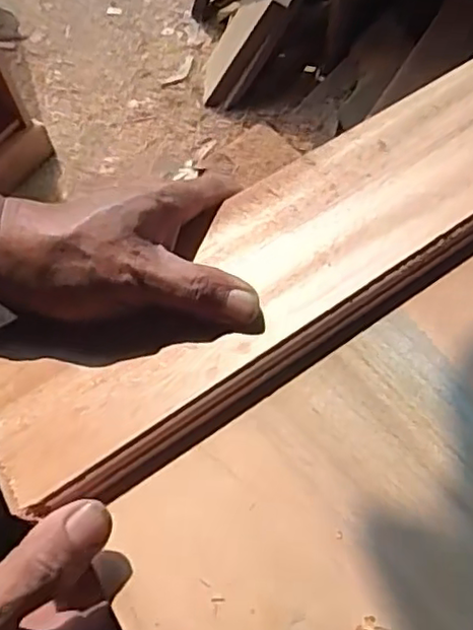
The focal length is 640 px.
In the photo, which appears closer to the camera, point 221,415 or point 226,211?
point 221,415

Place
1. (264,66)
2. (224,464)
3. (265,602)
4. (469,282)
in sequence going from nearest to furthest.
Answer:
(265,602)
(224,464)
(469,282)
(264,66)

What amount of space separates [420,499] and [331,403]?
0.06m

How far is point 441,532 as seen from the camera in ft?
0.86

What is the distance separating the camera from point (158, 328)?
0.30 meters

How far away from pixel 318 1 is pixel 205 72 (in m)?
0.36

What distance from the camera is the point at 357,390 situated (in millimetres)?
293

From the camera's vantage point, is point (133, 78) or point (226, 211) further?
point (133, 78)

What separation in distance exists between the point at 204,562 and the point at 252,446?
0.05 metres

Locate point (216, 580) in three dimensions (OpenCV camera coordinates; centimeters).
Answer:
(-0.7, 10.3, 26.3)

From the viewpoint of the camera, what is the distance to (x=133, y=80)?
1685mm

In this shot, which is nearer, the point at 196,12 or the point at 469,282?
the point at 469,282

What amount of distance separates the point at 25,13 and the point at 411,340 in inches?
75.61

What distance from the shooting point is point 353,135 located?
13.79 inches

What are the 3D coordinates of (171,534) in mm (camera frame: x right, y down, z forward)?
(-26, 89, 274)

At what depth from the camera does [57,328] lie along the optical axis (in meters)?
0.30

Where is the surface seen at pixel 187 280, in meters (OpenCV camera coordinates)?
(-0.021, -0.016, 0.289)

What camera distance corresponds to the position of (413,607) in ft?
0.82

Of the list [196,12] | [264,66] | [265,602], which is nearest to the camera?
[265,602]

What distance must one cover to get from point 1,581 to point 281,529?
104 mm

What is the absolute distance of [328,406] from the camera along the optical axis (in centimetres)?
29.1

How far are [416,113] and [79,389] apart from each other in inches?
9.14

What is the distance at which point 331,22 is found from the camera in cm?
144.0
